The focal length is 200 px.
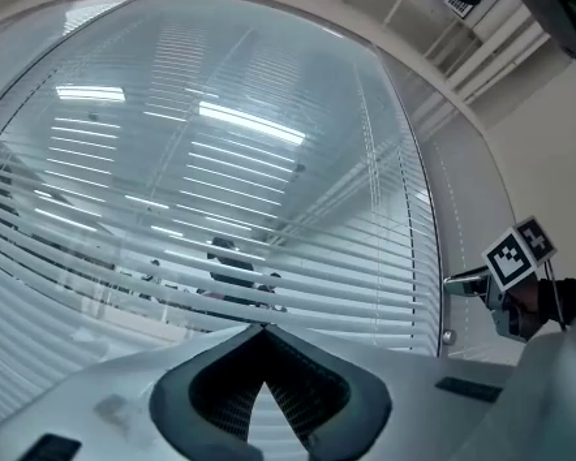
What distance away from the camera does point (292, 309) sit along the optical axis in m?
0.248

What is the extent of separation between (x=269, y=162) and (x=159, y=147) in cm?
16.8

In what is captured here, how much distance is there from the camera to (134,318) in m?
0.169

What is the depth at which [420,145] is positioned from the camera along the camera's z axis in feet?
1.721

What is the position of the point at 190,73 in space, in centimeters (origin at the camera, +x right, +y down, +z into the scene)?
(-18.3, -31.7, 29.8)

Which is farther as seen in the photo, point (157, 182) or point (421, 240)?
point (421, 240)

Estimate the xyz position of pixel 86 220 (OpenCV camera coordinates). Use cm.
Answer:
(-24.9, -1.2, 17.0)

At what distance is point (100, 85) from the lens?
0.218 metres

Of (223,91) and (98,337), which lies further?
(223,91)

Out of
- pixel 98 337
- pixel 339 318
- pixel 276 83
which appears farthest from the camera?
pixel 276 83

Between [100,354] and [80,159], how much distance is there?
270 millimetres

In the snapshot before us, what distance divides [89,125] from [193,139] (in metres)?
0.186

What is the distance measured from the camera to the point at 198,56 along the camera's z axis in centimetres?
32.2

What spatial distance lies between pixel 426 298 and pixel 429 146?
486 millimetres

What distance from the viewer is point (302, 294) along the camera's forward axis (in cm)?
25.9

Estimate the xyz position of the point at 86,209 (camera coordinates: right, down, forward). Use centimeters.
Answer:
(-25.4, -2.7, 17.3)

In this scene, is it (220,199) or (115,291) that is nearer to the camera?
(115,291)

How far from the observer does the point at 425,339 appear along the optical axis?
32.5cm

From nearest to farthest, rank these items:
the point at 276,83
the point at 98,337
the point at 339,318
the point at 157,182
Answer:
the point at 98,337 → the point at 157,182 → the point at 339,318 → the point at 276,83

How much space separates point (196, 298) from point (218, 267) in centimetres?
4.5

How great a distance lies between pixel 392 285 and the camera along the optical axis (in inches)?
13.04

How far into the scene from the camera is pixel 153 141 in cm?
23.4

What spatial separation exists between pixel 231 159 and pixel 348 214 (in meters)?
0.211
